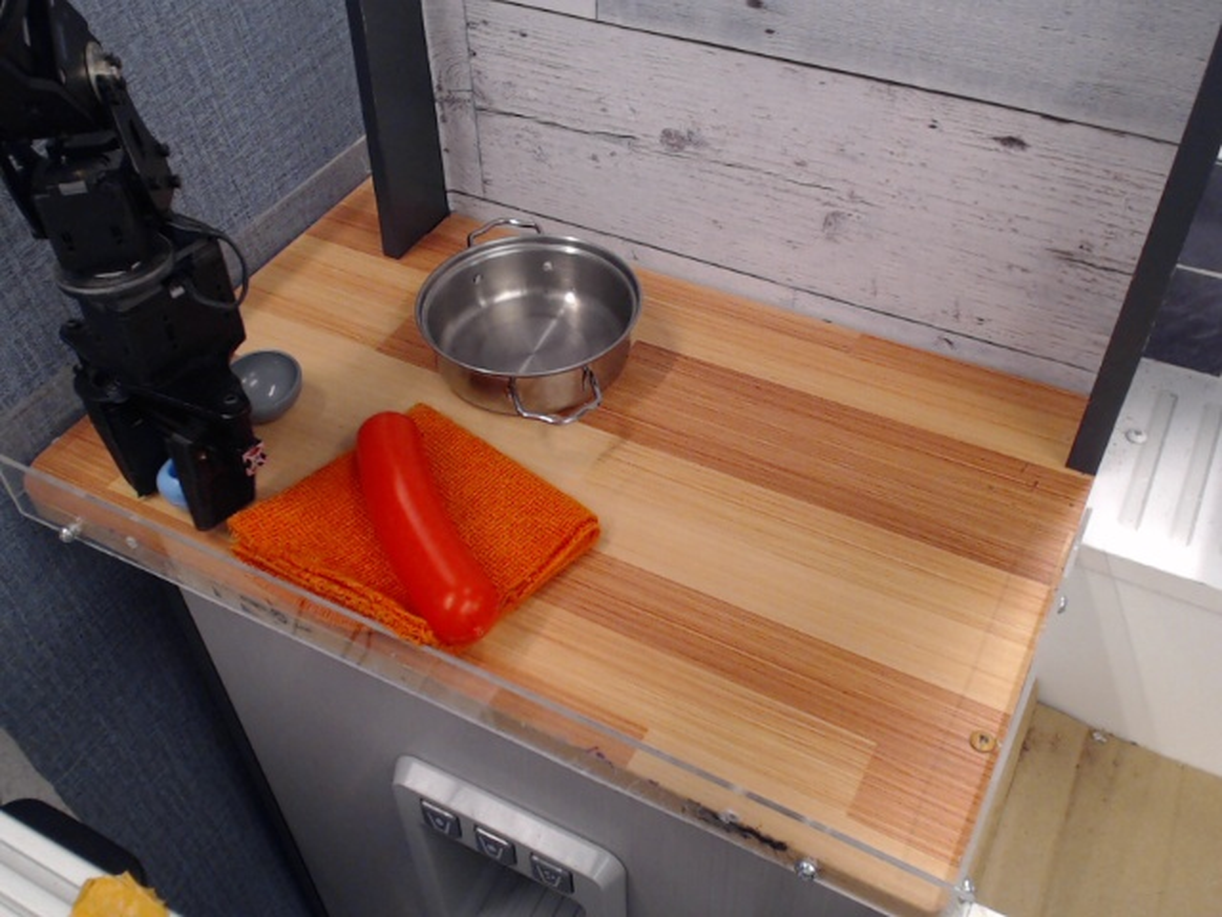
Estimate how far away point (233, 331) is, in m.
0.45
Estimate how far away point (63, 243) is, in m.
0.39
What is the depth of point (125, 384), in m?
0.43
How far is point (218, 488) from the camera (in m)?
0.45
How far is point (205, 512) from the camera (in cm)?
44.5
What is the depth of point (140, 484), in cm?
47.7
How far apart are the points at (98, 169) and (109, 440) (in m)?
0.12
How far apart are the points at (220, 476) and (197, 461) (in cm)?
2.4
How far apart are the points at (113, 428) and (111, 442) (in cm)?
0.6
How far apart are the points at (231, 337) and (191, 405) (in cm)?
4.1
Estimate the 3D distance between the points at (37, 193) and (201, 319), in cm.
7.2
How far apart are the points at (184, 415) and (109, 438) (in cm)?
4.1
